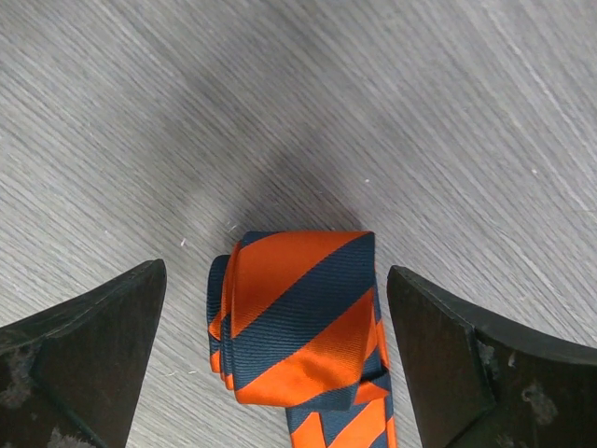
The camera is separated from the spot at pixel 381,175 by 18.0 centimeters.
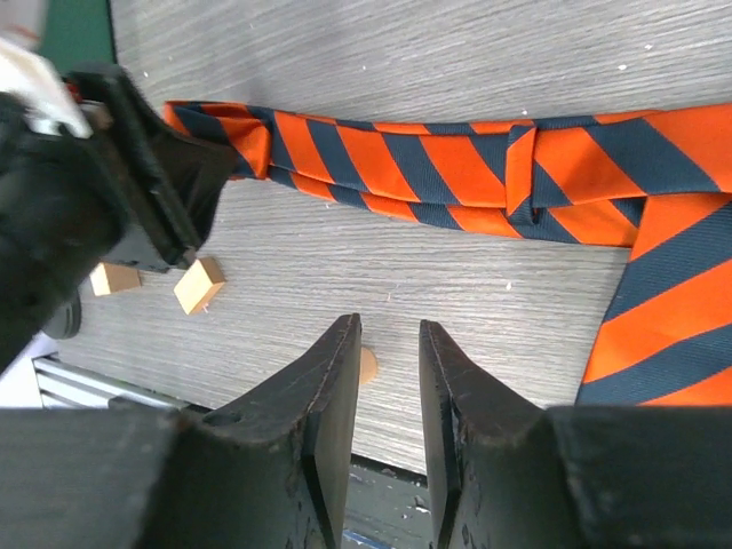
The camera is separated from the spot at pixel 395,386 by 31.5 centimeters.
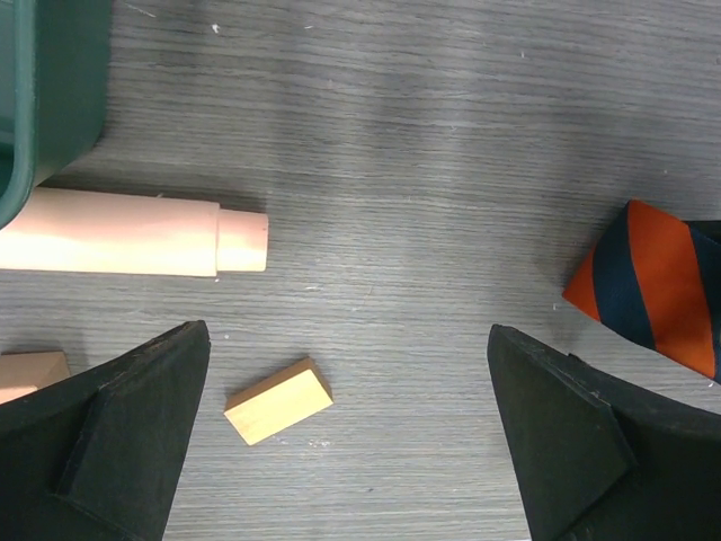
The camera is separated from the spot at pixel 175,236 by 19.0 centimeters.
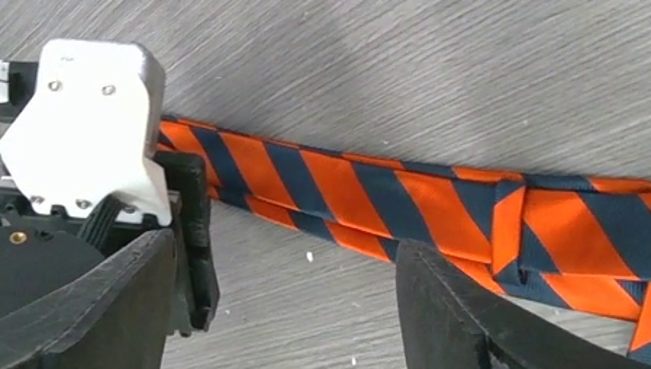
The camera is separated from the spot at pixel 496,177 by 28.2 centimeters.
